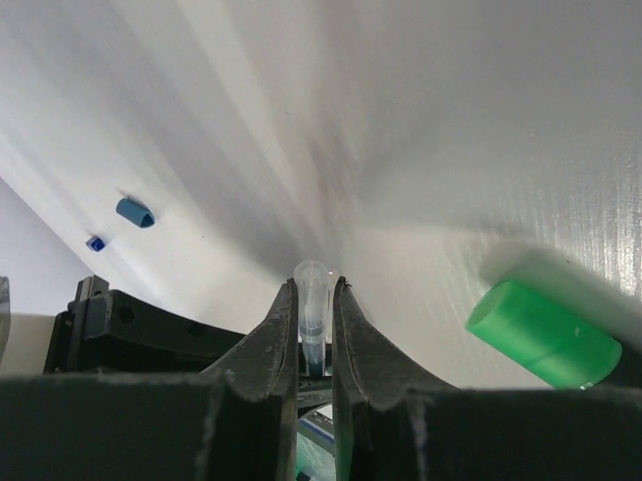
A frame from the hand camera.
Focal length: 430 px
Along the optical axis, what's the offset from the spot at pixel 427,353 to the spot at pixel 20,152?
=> Around 24.3 cm.
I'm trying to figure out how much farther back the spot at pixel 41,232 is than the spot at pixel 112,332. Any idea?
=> Around 58.7 cm.
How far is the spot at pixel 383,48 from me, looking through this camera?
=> Around 10.1 cm.
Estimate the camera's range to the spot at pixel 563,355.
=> Around 11.4 cm.
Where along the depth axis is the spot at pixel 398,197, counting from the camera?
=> Around 13.4 cm.
